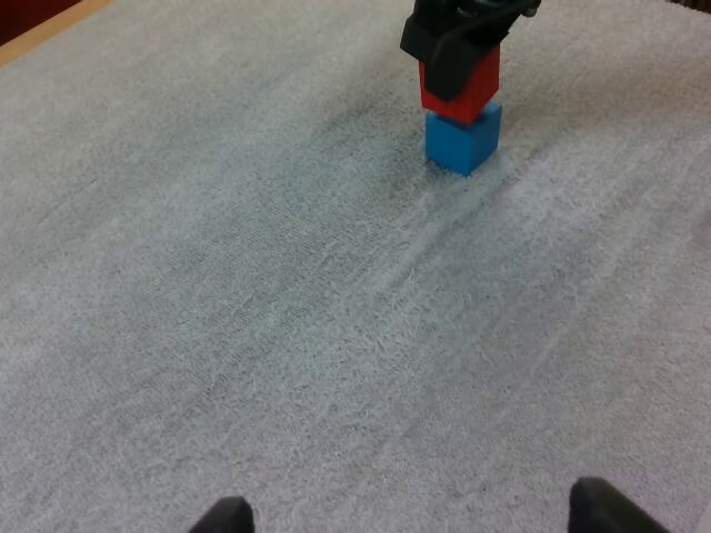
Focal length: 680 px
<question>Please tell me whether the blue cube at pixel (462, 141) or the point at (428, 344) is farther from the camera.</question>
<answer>the blue cube at pixel (462, 141)</answer>
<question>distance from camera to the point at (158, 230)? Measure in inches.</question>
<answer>17.9 inches</answer>
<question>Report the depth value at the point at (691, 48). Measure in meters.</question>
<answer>0.535 meters</answer>
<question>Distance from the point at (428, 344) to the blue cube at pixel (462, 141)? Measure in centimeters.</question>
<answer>14.7 centimeters</answer>
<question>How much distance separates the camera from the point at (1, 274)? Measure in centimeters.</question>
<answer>43.8 centimeters</answer>
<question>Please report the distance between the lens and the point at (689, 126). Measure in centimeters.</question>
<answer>48.6 centimeters</answer>
